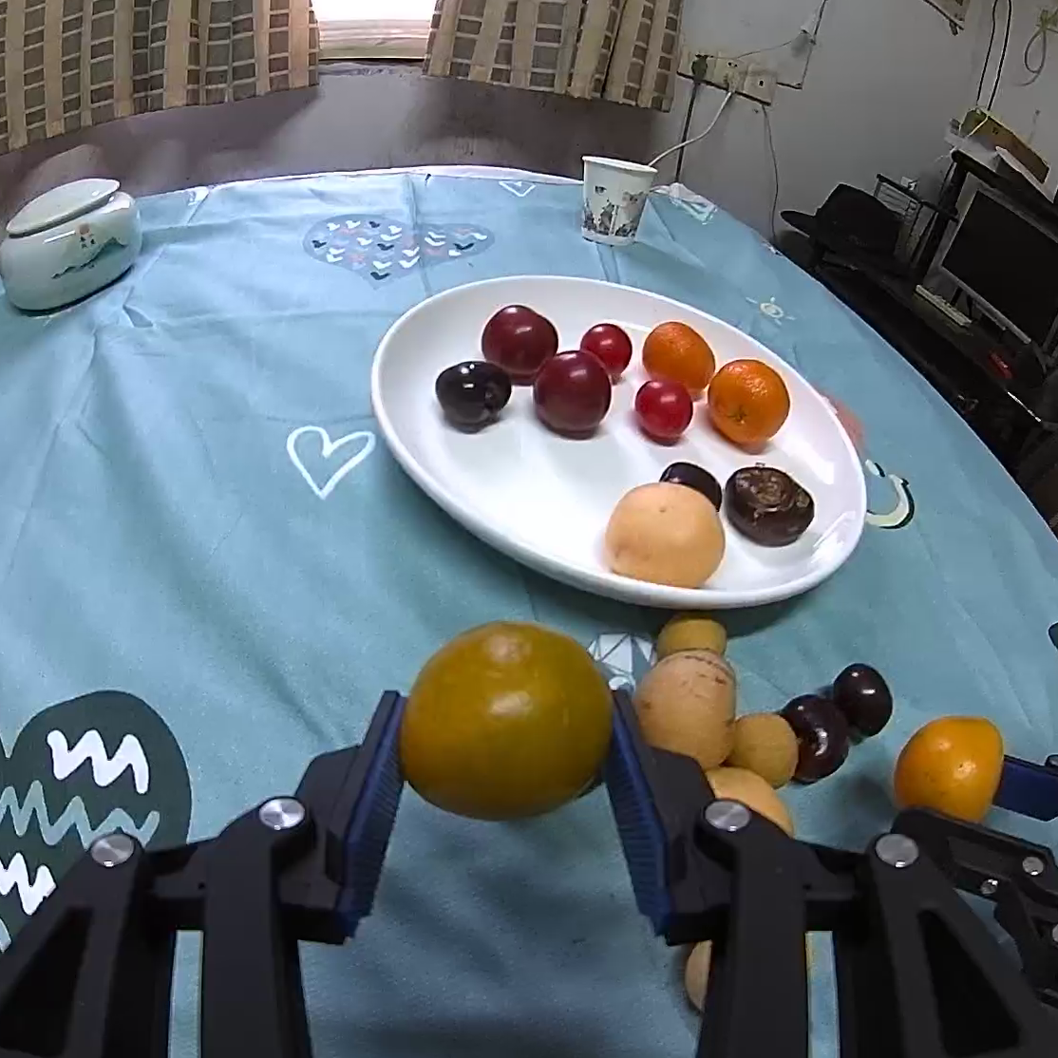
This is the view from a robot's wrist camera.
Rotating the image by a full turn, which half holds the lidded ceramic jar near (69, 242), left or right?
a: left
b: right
a: left
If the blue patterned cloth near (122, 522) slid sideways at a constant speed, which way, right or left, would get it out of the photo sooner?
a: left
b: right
a: left
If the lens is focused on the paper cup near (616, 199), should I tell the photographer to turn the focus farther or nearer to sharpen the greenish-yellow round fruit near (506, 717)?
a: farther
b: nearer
b: nearer
